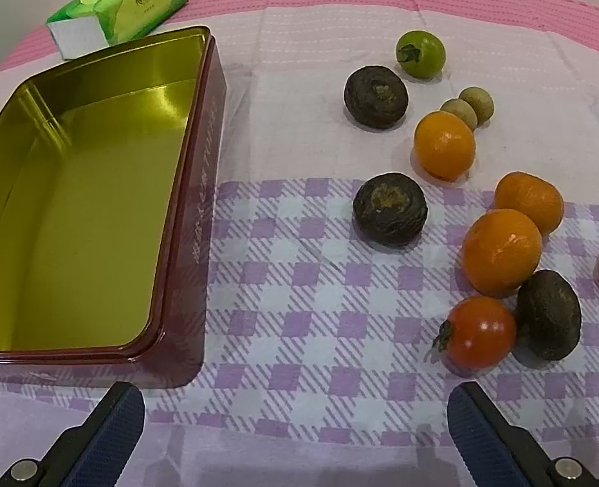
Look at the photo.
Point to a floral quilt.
not in this picture
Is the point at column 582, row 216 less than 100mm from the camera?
no
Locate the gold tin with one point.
column 54, row 230
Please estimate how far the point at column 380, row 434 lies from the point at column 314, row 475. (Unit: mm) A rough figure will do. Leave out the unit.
32
